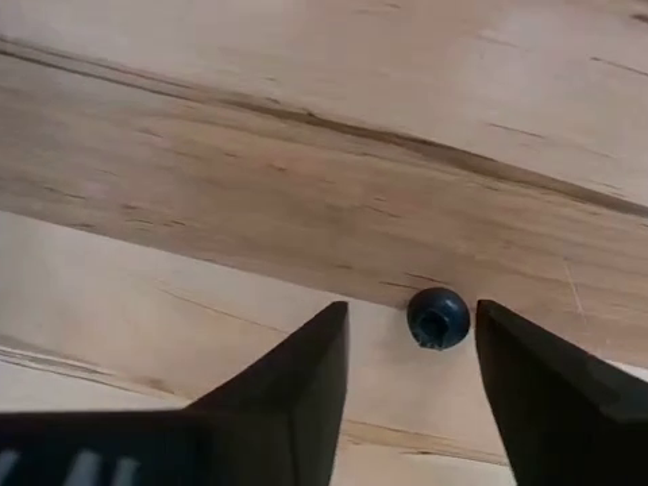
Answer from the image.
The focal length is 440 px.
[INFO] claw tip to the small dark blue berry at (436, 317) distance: 0.004m
